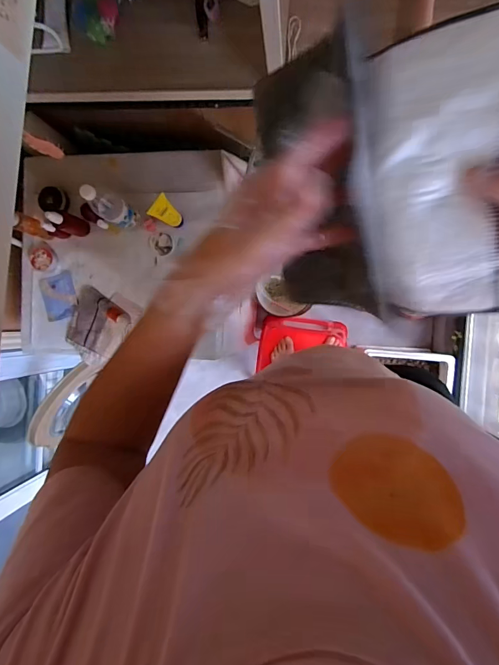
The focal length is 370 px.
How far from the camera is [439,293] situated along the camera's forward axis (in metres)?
0.337

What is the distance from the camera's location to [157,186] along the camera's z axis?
1121 mm

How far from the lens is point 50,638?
173 mm

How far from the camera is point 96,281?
1111mm

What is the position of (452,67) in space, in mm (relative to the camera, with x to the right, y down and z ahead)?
(139, -182, 254)

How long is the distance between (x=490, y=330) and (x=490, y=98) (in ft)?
4.796

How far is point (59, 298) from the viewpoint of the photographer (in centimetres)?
108.2

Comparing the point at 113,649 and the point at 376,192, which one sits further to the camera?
the point at 376,192

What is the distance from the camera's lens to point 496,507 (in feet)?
0.632

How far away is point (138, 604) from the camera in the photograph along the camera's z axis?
0.563 ft

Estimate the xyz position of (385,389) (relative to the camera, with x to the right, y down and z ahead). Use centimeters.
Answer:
(9.1, 3.8, 24.9)

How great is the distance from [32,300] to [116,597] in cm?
110.2

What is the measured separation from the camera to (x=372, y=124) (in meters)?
0.290

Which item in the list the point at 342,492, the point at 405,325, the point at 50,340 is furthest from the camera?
the point at 405,325

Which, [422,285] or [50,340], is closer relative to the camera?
[422,285]

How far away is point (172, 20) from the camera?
59.6 centimetres

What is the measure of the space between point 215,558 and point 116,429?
0.175m

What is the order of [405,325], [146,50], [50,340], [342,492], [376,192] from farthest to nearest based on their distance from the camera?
[405,325] > [50,340] > [146,50] > [376,192] > [342,492]

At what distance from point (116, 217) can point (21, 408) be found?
1.075 meters

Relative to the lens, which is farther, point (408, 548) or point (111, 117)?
point (111, 117)

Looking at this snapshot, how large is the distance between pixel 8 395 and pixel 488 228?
1730mm

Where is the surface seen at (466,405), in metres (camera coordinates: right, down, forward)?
(0.883, 0.297, 1.516)

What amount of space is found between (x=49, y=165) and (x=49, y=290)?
372 mm
